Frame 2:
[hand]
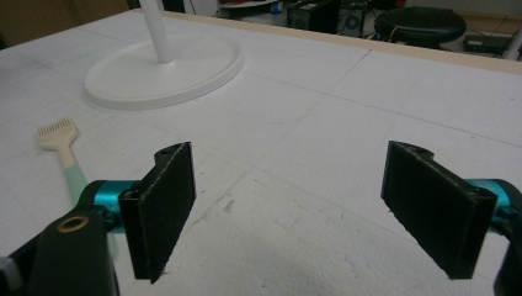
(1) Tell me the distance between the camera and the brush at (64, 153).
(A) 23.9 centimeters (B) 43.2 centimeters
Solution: A
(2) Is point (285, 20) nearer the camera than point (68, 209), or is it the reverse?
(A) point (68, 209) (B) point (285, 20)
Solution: A
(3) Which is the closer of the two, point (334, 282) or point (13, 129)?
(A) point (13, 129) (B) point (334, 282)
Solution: B
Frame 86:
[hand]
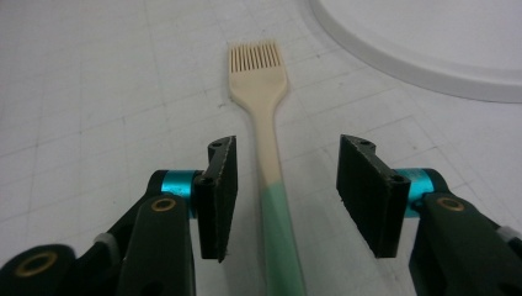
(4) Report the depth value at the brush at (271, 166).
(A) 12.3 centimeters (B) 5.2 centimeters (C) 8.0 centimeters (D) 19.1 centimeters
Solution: A
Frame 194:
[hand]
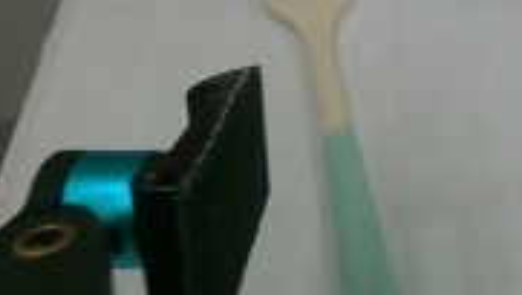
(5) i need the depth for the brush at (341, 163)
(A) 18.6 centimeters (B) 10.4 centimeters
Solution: A
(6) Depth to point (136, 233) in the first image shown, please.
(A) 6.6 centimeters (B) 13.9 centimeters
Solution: A
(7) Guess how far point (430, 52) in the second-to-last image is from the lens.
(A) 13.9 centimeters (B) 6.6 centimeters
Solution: A
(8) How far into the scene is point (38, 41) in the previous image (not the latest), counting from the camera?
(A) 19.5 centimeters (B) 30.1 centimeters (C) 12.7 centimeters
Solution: A
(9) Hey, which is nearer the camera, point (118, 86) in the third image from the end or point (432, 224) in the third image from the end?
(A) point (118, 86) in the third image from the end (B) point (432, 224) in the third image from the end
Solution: B
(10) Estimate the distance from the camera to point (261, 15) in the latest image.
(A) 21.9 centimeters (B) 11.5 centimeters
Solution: A
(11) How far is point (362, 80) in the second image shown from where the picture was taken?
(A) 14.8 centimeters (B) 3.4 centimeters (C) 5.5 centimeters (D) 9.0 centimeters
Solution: A
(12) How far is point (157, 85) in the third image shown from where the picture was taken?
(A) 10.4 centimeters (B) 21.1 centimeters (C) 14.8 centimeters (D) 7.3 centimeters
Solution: B
